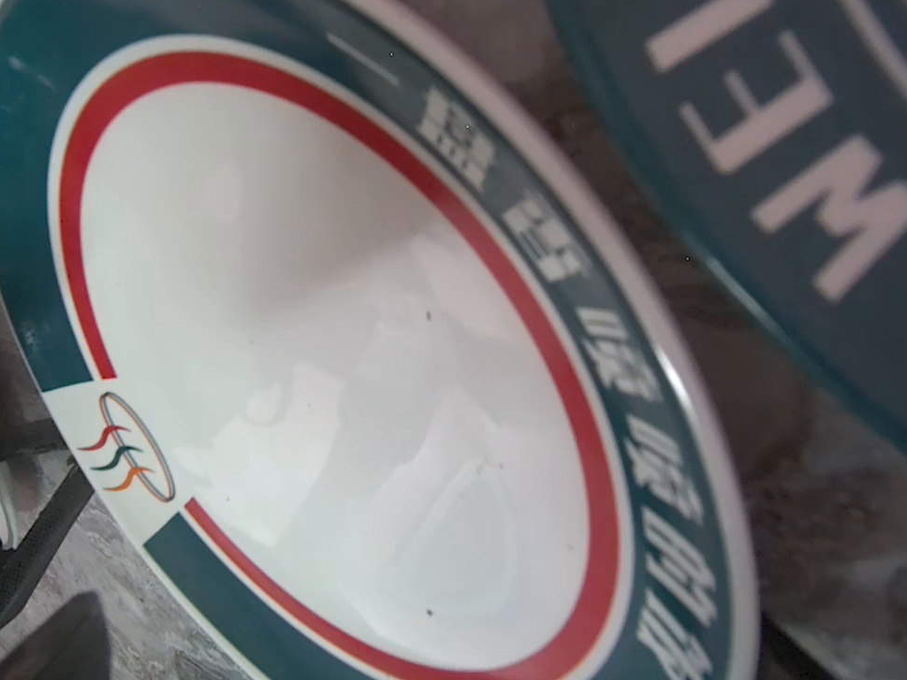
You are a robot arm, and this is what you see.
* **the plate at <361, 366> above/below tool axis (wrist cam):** up by 2 centimeters
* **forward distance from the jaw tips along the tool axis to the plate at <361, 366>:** 4 centimeters
